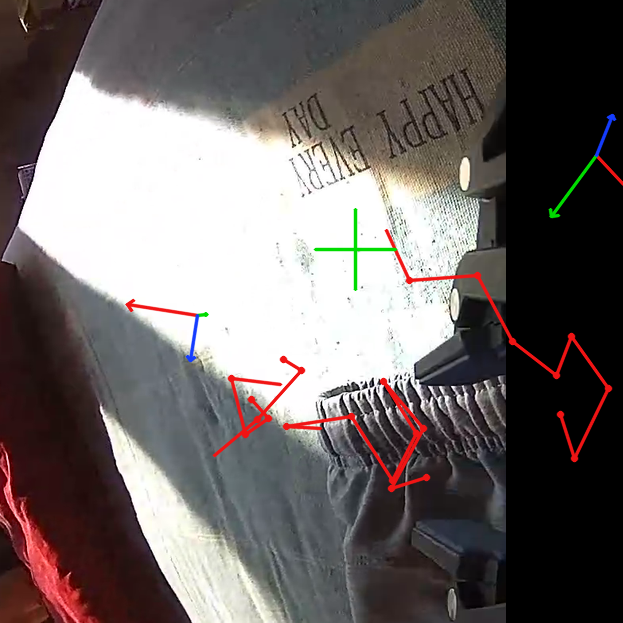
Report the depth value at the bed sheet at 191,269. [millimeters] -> 430 mm.
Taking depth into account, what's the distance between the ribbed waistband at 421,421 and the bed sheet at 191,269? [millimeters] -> 246 mm.
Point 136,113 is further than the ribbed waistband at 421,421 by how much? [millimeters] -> 214 mm.
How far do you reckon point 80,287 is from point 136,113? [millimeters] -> 277 mm.
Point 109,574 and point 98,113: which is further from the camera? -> Point 109,574.
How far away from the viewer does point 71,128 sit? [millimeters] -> 569 mm.
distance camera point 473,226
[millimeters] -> 228 mm.
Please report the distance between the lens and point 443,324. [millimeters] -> 254 mm.
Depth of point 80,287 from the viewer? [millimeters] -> 662 mm.
